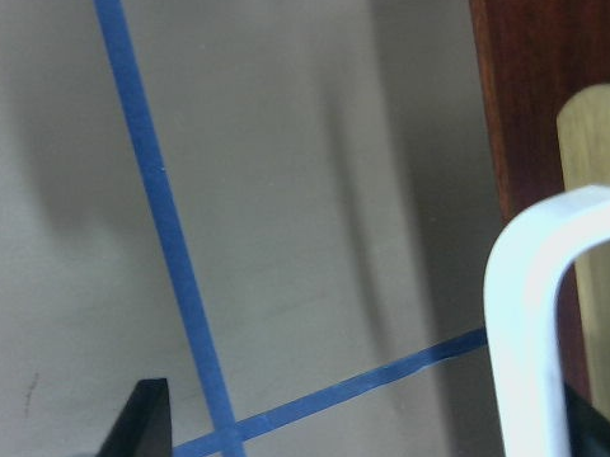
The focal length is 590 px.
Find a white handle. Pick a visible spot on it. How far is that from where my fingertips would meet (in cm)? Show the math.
Where the fingertips would meet: at (345, 388), depth ≈ 16.0 cm
White handle: at (540, 244), depth ≈ 12.8 cm
Forward = object depth - fingertip depth = 12.8 - 16.0 = -3.2 cm
Right of the fingertips ≈ 4.0 cm
Down from the fingertips ≈ -4.3 cm
Total distance = √(forward² + right² + down²) = √((-3.2)² + 4.0² + (-4.3)²) = 6.7 cm
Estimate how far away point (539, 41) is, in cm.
15.6
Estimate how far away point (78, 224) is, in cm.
23.6
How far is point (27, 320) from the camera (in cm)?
23.4
